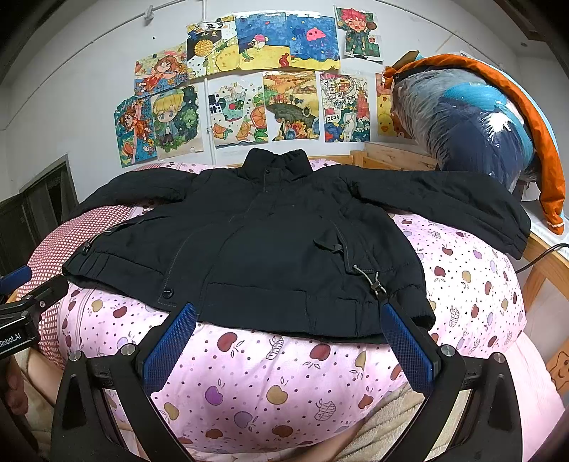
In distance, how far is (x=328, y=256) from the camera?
0.257 metres

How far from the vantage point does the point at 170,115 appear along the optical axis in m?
0.830

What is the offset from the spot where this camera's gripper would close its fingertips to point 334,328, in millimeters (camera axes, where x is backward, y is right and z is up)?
(-50, 42, -41)

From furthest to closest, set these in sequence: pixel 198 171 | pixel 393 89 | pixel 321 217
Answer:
pixel 198 171, pixel 393 89, pixel 321 217

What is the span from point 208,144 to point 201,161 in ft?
0.304

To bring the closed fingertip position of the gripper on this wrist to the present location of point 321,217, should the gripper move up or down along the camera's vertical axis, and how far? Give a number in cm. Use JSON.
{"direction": "up", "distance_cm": 8.0}

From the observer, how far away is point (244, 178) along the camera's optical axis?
0.686 m

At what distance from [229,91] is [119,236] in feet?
2.938

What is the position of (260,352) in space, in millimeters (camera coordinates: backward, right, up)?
(-184, -24, -103)

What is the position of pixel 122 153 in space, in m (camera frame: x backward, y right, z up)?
(-0.870, -0.877, 0.472)

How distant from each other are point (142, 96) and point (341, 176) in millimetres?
1053

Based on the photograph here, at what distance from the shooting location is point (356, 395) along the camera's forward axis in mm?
161

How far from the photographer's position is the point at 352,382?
0.167 meters

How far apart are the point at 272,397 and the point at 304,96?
43.04 inches

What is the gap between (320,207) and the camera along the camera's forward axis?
1.517 ft

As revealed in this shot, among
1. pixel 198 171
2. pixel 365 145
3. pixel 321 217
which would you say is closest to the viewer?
pixel 321 217

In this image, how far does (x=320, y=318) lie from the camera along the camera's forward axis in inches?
7.27

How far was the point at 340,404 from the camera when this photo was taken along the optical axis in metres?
0.157

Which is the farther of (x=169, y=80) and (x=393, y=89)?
(x=169, y=80)

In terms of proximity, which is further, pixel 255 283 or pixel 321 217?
pixel 321 217

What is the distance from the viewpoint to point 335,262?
253 mm

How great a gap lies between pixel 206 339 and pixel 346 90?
3.753 feet

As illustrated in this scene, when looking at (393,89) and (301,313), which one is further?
(393,89)

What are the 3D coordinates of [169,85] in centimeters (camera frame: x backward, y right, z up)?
(-75.2, -56.2, 75.8)

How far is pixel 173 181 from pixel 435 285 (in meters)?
0.649

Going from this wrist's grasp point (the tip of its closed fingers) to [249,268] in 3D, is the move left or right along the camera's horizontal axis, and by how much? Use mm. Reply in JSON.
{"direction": "left", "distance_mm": 37}

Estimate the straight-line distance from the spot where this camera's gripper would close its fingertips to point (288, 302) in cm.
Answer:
6.9
